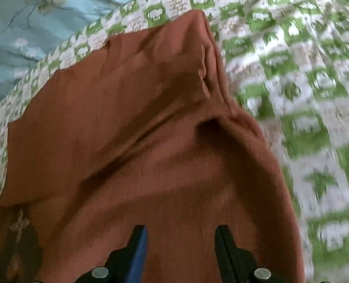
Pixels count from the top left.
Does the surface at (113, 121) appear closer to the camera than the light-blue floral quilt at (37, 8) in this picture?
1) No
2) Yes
2
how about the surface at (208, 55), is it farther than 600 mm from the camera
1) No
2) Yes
1
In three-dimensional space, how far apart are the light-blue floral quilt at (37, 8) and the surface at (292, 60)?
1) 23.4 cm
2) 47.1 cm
2
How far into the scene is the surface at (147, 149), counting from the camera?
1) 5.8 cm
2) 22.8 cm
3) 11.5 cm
2
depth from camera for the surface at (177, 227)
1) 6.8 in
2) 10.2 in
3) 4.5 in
1
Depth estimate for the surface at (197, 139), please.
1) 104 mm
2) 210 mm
2
